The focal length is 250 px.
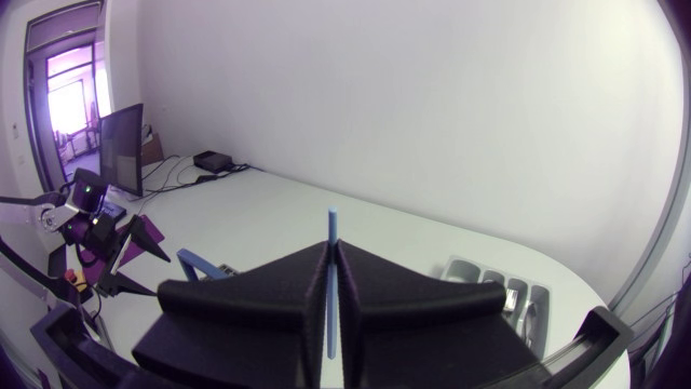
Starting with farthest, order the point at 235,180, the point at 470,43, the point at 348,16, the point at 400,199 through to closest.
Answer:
the point at 235,180 → the point at 400,199 → the point at 348,16 → the point at 470,43

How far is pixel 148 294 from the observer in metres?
0.27

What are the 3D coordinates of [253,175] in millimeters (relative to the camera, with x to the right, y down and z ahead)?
(-373, -30, 1071)

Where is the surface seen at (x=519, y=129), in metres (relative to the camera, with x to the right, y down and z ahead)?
(0.487, -0.140, 0.505)

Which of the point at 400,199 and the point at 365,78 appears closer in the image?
the point at 365,78

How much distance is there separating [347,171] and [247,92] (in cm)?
57.1

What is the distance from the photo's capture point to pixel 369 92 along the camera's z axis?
0.71 meters

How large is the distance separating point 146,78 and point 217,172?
5.507 ft

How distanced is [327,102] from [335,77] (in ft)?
0.30

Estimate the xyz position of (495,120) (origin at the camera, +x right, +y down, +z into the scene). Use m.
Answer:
(0.423, -0.164, 0.539)

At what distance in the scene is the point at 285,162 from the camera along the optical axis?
1019mm

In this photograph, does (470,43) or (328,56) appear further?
(328,56)

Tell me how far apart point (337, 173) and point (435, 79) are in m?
0.47

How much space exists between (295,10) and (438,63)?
0.53 meters

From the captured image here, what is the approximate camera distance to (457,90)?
22.31 inches

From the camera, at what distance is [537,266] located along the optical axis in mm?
489

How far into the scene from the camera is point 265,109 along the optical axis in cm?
96.9

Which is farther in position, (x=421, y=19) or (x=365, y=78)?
(x=365, y=78)

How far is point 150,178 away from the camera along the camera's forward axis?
107.4 cm

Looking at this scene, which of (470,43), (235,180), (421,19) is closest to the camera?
(470,43)

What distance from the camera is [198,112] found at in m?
1.29

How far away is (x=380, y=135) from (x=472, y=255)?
450 mm

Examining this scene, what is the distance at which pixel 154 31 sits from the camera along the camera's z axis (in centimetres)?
133.1
